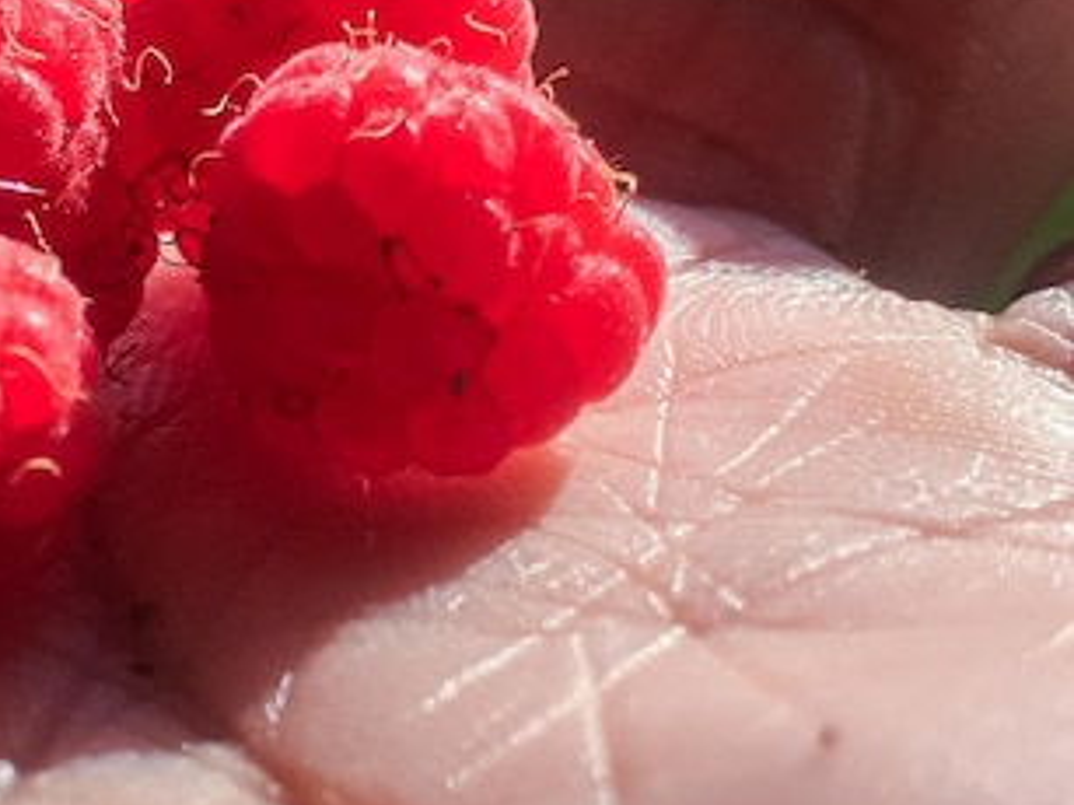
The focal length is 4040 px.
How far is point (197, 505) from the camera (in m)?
0.131
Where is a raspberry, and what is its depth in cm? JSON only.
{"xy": [418, 260], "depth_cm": 12.8}
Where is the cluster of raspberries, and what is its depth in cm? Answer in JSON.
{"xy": [120, 159], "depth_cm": 13.9}
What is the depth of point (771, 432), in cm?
13.1
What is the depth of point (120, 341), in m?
0.140
